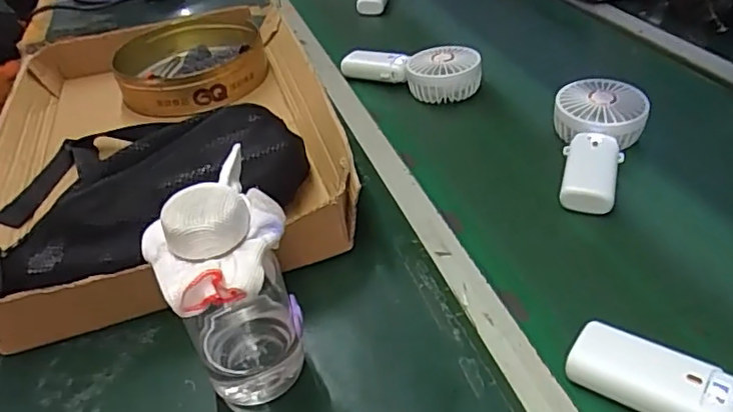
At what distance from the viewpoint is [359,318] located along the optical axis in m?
0.42

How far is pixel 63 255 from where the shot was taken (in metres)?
0.45

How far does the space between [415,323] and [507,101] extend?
0.37 meters

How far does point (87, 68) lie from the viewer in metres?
0.78

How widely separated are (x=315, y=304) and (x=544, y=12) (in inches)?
26.13

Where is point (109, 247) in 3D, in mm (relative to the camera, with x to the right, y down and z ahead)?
(-201, 32, 452)

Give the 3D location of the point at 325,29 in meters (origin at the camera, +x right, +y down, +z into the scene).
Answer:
(-0.075, -0.329, 1.074)

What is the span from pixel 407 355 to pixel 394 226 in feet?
0.45

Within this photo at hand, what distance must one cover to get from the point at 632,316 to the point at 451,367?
158mm

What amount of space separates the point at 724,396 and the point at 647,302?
0.12 m

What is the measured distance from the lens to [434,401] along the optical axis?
36.4cm

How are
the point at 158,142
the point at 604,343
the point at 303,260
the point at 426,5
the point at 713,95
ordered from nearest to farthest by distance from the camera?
the point at 604,343 → the point at 303,260 → the point at 158,142 → the point at 713,95 → the point at 426,5

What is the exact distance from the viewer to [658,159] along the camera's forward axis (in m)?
0.56

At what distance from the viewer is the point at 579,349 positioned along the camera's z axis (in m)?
0.37

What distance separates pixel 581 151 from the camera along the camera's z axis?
0.55 meters

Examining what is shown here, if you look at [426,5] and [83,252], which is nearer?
[83,252]

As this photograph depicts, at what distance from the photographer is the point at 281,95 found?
2.325 ft

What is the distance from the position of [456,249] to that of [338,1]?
0.70 m

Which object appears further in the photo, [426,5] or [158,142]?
[426,5]

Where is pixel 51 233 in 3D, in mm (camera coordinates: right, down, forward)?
(-248, 22, 455)

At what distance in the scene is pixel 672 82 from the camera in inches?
27.32

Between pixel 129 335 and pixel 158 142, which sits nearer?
pixel 129 335

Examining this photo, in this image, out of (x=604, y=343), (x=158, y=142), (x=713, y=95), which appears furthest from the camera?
(x=713, y=95)
